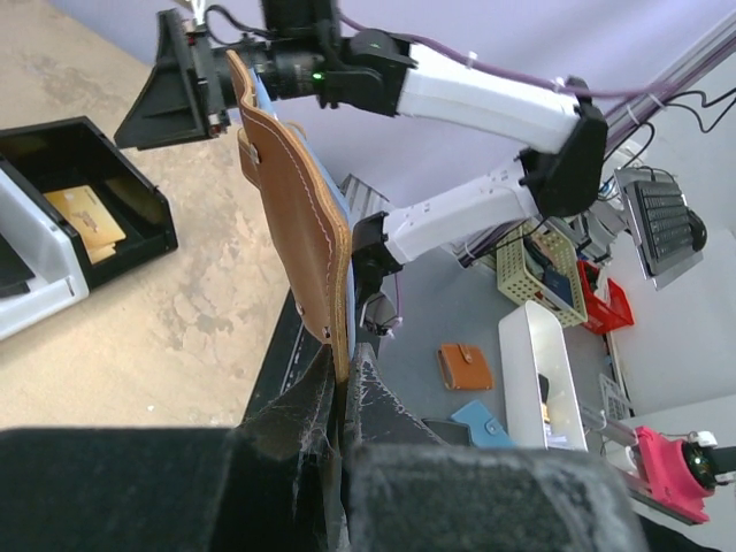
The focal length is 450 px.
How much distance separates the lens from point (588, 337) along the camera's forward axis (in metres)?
2.970

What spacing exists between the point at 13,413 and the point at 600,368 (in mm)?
3043

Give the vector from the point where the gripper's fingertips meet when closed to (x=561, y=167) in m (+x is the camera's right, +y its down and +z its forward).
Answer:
(0.207, -0.144, 0.321)

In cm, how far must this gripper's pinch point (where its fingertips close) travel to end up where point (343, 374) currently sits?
3.7

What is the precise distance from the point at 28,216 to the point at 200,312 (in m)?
0.205

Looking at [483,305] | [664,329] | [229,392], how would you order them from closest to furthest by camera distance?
[229,392]
[483,305]
[664,329]

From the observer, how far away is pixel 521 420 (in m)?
0.742

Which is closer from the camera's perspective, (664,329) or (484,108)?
(484,108)

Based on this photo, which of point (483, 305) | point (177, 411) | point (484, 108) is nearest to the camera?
point (484, 108)

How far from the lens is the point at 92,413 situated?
43.7 cm

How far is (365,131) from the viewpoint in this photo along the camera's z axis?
838 mm

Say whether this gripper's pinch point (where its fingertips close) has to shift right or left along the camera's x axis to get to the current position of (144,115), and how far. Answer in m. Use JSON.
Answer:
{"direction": "left", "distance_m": 0.201}

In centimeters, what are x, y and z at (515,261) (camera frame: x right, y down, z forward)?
(31.2, -4.0, 98.3)

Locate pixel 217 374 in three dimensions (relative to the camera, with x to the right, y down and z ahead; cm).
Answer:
(-18.7, 11.3, 53.4)

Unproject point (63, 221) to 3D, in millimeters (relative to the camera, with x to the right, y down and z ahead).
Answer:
(-309, -58, 441)

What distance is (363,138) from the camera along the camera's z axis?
2.785 ft

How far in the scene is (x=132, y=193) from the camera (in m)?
0.542

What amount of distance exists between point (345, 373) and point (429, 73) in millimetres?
374

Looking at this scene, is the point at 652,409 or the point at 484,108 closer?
the point at 484,108

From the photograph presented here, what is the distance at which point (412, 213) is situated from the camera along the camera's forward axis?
59.0 centimetres

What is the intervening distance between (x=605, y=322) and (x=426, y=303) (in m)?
2.666

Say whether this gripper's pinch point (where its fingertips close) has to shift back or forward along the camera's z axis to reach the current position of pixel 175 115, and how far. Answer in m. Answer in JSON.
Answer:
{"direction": "forward", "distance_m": 0.257}

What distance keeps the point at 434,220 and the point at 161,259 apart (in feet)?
1.152

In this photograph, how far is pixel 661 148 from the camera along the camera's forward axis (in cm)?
229.6

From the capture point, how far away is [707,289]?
262.4 centimetres

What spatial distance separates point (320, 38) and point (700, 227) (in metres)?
0.898

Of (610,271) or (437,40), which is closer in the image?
(437,40)
